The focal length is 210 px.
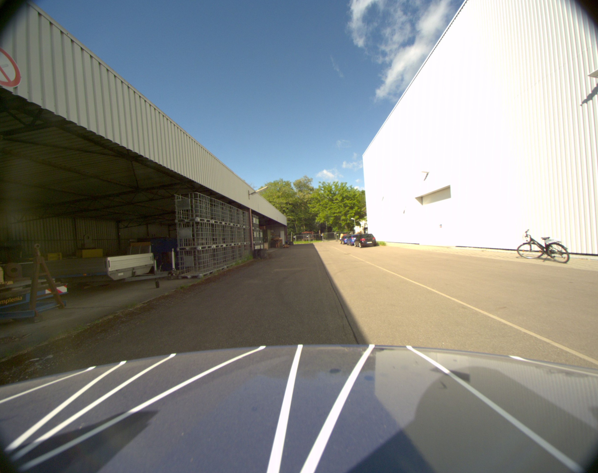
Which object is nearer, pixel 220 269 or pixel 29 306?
pixel 29 306

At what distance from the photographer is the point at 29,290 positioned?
373cm

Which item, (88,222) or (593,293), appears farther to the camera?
(88,222)

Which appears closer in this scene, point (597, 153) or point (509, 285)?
point (509, 285)

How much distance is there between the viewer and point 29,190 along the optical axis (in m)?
10.7

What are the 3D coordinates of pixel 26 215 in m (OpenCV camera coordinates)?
(-16.81, -1.27, 13.30)

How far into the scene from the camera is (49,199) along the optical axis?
12.4 meters

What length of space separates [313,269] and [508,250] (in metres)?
9.85

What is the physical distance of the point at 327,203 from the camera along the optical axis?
52.5 metres

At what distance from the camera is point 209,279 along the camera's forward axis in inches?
353

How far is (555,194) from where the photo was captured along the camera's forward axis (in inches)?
329

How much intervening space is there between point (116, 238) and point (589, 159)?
31.0 meters

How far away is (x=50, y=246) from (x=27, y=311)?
17.9m

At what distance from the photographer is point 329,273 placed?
9300 mm

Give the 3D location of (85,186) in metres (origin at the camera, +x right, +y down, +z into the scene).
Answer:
(-11.27, -2.62, 11.38)

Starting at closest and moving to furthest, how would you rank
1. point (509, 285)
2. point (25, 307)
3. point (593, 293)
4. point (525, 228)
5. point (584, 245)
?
point (25, 307), point (593, 293), point (509, 285), point (584, 245), point (525, 228)

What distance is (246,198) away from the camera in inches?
600

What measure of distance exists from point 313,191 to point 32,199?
5394 centimetres

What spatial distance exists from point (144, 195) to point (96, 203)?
3421 millimetres

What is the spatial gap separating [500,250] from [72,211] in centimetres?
2751

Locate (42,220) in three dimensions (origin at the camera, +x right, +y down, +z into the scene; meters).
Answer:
(-15.75, -0.97, 13.22)

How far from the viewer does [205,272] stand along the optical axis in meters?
9.99

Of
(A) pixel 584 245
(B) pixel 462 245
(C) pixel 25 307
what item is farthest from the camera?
(B) pixel 462 245
